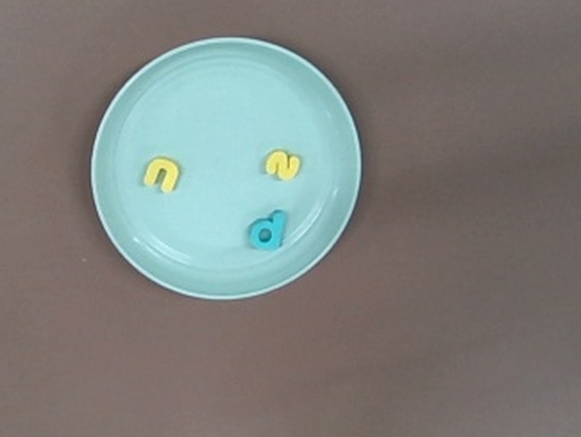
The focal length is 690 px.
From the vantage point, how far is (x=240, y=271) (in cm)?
55.2

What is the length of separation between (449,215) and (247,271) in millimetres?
167

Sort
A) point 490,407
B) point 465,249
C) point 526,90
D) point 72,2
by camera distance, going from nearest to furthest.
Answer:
1. point 72,2
2. point 526,90
3. point 465,249
4. point 490,407

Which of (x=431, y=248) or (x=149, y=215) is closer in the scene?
(x=149, y=215)

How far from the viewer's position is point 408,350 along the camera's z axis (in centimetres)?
61.1

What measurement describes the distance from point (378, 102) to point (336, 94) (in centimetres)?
4.5

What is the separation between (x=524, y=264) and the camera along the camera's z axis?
1.972 ft

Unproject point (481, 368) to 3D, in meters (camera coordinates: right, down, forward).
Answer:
(0.166, 0.132, 0.629)

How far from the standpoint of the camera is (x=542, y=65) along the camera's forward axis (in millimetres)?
548

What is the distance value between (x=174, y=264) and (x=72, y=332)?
108 mm

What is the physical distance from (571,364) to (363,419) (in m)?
0.188

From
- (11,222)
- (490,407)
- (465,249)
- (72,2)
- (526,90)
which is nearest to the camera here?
(72,2)

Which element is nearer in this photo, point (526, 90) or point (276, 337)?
point (526, 90)

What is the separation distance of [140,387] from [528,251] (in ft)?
1.130

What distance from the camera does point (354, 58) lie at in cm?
52.3

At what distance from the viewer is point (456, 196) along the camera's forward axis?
571 mm

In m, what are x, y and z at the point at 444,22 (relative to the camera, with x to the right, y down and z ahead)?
(0.108, -0.140, 0.525)

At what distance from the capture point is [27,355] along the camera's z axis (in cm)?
55.8

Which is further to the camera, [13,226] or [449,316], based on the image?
[449,316]

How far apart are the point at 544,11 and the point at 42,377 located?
0.486 m

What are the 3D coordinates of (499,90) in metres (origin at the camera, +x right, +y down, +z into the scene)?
(0.154, -0.095, 0.549)

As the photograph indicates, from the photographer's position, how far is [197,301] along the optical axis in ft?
1.858

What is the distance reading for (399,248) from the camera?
57.8cm
